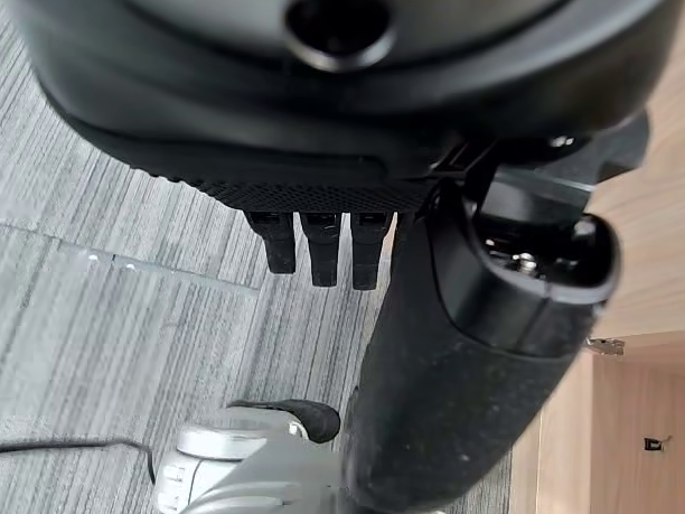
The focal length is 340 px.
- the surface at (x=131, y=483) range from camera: 46.2 cm
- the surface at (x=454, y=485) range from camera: 7.5 cm
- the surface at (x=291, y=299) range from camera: 55.7 cm
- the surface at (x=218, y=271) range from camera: 54.5 cm
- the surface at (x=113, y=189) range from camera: 54.1 cm
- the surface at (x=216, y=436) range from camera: 28.2 cm
